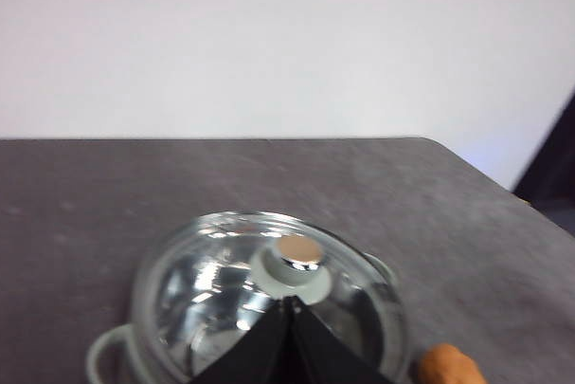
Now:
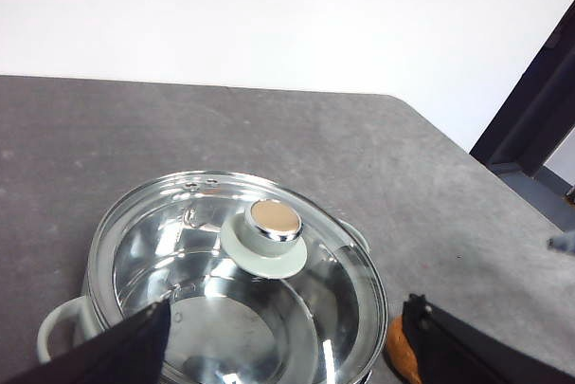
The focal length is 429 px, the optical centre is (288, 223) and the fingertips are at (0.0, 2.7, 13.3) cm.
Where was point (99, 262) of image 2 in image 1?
[142, 296]
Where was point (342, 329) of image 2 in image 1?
[366, 351]
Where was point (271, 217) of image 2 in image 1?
[294, 248]
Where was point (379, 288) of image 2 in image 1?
[402, 313]
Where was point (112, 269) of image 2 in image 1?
[153, 303]
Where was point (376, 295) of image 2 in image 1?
[400, 321]
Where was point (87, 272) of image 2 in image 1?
[132, 305]
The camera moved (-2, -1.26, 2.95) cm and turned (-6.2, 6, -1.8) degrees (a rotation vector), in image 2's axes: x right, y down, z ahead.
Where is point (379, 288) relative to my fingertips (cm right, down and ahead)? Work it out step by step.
In image 1: (402, 313)
Lens distortion: small
Corrected for the turn = (402, 313) rotated by (6.2, -6, 1.8) degrees = (351, 267)
Parallax in x = 351 - 379 = -28 px
Pixels from centre = 351 - 288 = 63 px
Depth = (focal length · move right - pixels from centre · move ahead) / parallax = (429 · (-2) - 63 · 2.95) / (-28) = (-858 - 185.85) / (-28) = -1043.85 / (-28) = 37.3 cm
Right of the camera = (x - centre x) · depth / focal length = (379 - 288) · 37.3 / 429 = 7.9 cm
Down from the camera = (y - centre y) · depth / focal length = (288 - 223) · 37.3 / 429 = 5.7 cm
Offset = (right, down, depth) - fingertips = (7.9, 5.7, 37.3) - (0.0, 2.7, 13.3) = (7.9, 3.0, 24.0) cm
Between the fingers? no
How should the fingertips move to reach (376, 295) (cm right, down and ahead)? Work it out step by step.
In image 1: (400, 321)
Lens distortion: small
Corrected for the turn = (400, 321) rotated by (6.2, -6, 1.8) degrees = (349, 274)
Parallax in x = 349 - 376 = -27 px
Pixels from centre = 349 - 288 = 61 px
Depth = (focal length · move right - pixels from centre · move ahead) / parallax = (429 · (-2) - 61 · 2.95) / (-27) = (-858 - 179.95) / (-27) = -1037.95 / (-27) = 38.4 cm
Right of the camera = (x - centre x) · depth / focal length = (376 - 288) · 38.4 / 429 = 7.9 cm
Down from the camera = (y - centre y) · depth / focal length = (295 - 223) · 38.4 / 429 = 6.4 cm
Offset = (right, down, depth) - fingertips = (7.9, 6.4, 38.4) - (0.0, 2.7, 13.3) = (7.9, 3.7, 25.1) cm
Between the fingers? no
